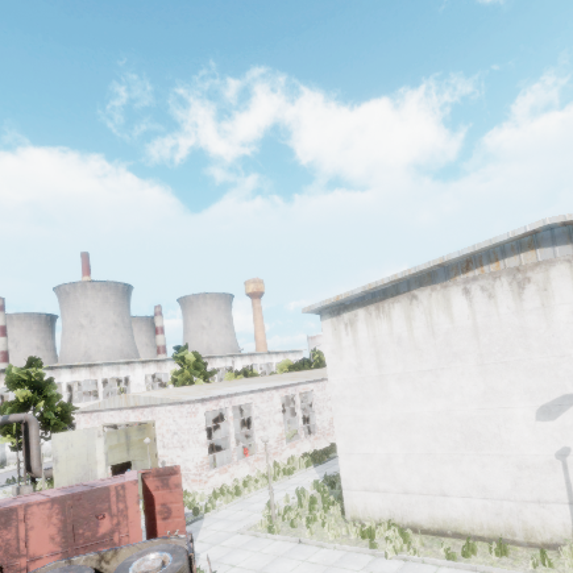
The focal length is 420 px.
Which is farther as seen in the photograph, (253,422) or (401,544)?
(253,422)

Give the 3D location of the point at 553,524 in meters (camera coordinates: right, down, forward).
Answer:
(7.40, 6.61, 10.40)

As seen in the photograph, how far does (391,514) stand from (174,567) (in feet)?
28.8

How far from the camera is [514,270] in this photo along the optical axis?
11.8 meters

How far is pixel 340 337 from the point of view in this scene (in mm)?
15454

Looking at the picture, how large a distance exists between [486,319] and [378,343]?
12.3 ft

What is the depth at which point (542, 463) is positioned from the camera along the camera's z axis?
10758mm

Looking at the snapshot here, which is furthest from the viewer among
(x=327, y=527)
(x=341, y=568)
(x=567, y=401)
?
(x=327, y=527)

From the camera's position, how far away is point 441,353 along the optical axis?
12.9 meters

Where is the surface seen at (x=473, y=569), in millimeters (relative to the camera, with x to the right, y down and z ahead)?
(4930, 7487, 10019)

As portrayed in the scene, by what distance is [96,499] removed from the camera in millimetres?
12635

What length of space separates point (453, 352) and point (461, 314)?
123 centimetres

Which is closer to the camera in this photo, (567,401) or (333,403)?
(567,401)

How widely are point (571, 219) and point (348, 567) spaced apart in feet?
37.6

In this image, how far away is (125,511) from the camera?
1279cm

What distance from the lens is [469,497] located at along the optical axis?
11903mm

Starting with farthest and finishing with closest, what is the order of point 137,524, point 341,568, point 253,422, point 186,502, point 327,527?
point 253,422 > point 186,502 > point 327,527 > point 137,524 > point 341,568

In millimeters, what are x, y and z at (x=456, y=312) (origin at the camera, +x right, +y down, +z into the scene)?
(5391, 882, 12764)

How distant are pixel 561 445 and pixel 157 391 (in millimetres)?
22508

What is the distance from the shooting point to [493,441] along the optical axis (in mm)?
11642

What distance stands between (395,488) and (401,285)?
6.91 meters

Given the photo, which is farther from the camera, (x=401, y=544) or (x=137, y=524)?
(x=137, y=524)

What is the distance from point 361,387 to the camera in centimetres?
1468
